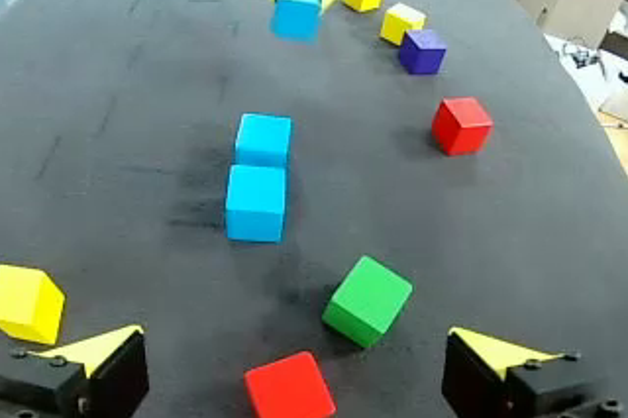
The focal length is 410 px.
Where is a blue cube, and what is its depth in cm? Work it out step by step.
Position in the image: (256, 189)
Opposite edges: (253, 239), (257, 167)
Size in the image = √((257 - 253)² + (239 - 167)²) = 72 px
Actual size ≈ 4.0 cm
Depth = focal length · actual size / size in the image = 410 · 4.0 / 72 = 22.8 cm
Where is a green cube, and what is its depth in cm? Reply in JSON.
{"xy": [364, 307], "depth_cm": 18.2}
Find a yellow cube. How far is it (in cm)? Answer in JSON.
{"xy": [24, 307], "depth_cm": 15.9}
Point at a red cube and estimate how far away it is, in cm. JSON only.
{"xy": [289, 395], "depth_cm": 15.3}
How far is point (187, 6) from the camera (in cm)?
39.2
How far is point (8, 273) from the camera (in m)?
0.168
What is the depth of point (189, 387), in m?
0.176
